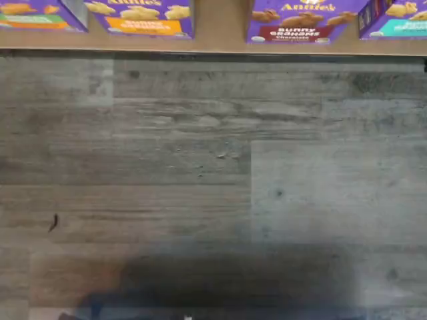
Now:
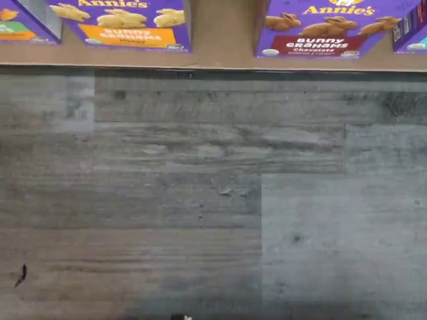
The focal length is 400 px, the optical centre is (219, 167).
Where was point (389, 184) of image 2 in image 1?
[356, 149]
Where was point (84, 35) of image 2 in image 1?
[108, 25]
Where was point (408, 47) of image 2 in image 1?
[370, 34]
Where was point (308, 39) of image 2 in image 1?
[287, 29]
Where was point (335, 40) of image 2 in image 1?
[309, 29]
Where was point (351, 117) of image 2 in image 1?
[325, 93]
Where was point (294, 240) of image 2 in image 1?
[277, 194]
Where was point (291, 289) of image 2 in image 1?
[275, 234]
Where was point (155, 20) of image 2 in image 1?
[166, 13]
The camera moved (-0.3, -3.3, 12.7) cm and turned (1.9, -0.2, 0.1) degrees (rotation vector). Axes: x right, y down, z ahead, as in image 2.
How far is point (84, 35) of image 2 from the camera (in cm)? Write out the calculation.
Same point in image 1: (108, 25)
Lens distortion: small
With the camera's turn undone = (108, 25) rotated by (-1.9, 0.2, -0.1) degrees = (110, 40)
Disparity in x = 110 - 84 = 26 px
Pixels from centre = 110 - 219 = -109 px
Depth = (focal length × move right - pixels from centre × move ahead) / disparity = (400 × (-0.3) - (-109) × 12.7) / 26 = (-120 - (-1384.3)) / 26 = 1264.3 / 26 = 48.6 cm
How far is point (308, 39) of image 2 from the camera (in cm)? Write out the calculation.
Same point in image 1: (287, 29)
Lens distortion: small
With the camera's turn undone = (287, 29) rotated by (-1.9, 0.2, -0.1) degrees = (287, 43)
Disparity in x = 287 - 308 = -21 px
Pixels from centre = 287 - 219 = 68 px
Depth = (focal length × move right - pixels from centre × move ahead) / disparity = (400 × (-0.3) - 68 × 12.7) / (-21) = (-120 - 863.6) / (-21) = -983.6 / (-21) = 46.8 cm
